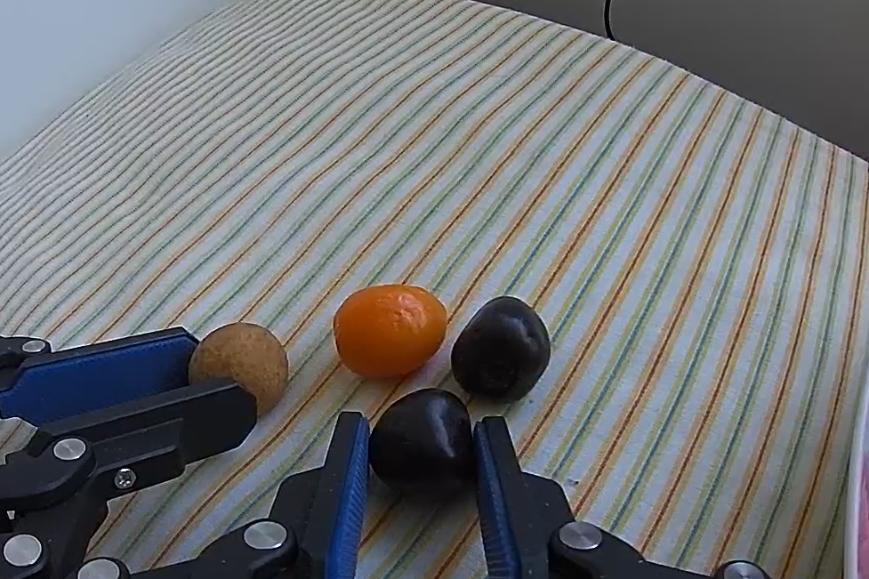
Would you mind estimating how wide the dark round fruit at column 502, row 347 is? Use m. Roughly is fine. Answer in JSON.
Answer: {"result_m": 0.02}
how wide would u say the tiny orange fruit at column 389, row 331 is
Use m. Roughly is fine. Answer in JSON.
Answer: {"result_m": 0.03}
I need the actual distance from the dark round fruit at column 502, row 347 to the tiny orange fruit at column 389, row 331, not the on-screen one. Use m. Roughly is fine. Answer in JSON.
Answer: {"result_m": 0.03}
